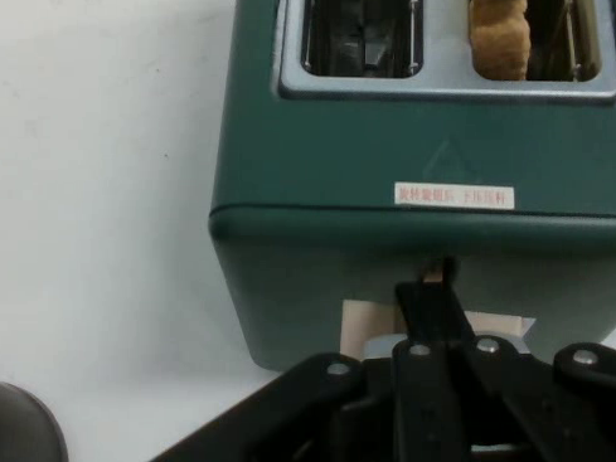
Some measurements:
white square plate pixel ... No white square plate visible
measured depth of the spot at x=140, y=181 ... 15.6 in
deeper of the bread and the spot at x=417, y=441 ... The bread
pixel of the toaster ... x=451, y=127
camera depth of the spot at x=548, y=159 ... 8.2 in
